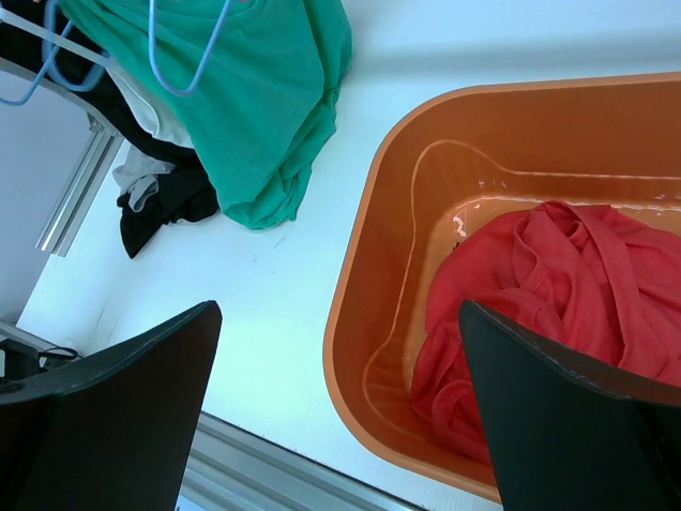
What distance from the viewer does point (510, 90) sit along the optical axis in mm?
309

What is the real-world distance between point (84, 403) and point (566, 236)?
12.91 inches

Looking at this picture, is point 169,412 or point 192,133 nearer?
point 169,412

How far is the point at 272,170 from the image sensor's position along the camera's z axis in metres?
0.513

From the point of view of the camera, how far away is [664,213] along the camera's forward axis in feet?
1.214

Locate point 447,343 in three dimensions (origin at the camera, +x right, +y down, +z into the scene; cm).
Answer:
(9.2, 7.5, 35.7)

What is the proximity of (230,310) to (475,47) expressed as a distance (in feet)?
1.554

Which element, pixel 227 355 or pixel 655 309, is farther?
pixel 227 355

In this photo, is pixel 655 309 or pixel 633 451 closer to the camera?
pixel 633 451

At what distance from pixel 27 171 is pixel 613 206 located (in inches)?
35.72

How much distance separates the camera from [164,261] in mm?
635

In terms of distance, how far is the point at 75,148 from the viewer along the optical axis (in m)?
0.816

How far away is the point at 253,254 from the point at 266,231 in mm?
35

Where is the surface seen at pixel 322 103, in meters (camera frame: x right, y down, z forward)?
(-0.025, -0.211, 0.583)

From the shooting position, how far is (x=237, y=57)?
0.416 m

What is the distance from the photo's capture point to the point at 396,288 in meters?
0.380

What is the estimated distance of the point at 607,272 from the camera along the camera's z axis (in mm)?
280

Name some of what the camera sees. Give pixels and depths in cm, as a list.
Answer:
- red garment [533, 288]: 29.0 cm
- orange basket [362, 245]: 31.4 cm
